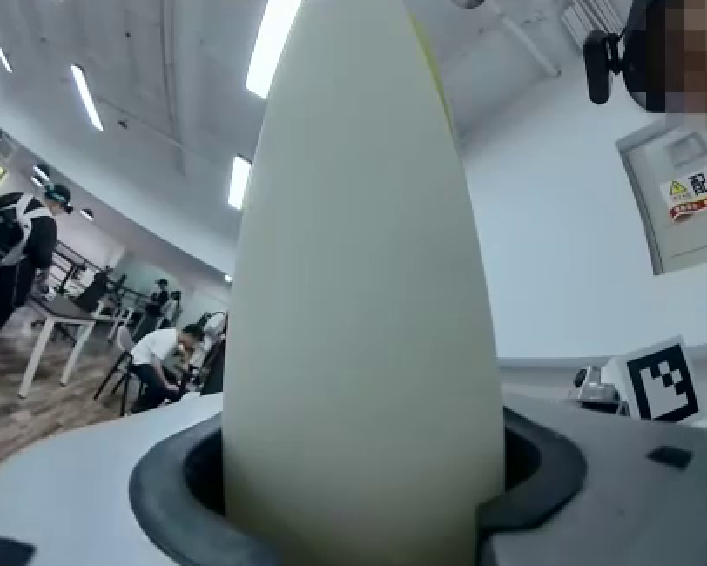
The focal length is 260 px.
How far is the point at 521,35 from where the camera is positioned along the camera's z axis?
0.893 metres

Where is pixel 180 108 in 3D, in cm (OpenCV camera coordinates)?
(-236.0, -227.4, 273.3)

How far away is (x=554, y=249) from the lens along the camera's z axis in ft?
2.576

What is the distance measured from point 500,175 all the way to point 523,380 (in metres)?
1.004

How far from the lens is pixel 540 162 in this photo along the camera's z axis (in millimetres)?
973

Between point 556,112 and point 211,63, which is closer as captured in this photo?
point 556,112

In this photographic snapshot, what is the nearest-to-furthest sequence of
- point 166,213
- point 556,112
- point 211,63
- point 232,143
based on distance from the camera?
1. point 556,112
2. point 211,63
3. point 232,143
4. point 166,213

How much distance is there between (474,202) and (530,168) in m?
0.348

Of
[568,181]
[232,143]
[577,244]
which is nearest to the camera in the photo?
[577,244]

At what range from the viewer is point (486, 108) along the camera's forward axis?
4.802ft

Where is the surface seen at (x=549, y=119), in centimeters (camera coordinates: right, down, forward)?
(99.4, -81.0, 98.8)

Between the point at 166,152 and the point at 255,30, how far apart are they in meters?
3.250

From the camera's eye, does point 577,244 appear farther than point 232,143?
No

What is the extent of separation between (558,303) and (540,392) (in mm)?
316

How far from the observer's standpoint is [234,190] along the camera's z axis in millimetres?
3102

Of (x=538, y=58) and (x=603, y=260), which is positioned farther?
(x=538, y=58)

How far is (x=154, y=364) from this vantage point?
2239 mm

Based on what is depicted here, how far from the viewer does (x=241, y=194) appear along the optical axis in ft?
10.264

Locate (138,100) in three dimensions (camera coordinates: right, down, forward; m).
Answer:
(-3.417, -2.756, 2.888)

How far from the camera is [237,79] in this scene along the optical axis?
2192 mm

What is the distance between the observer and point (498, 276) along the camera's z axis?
978mm

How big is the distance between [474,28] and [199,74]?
2.866 metres

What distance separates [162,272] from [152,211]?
4.475ft
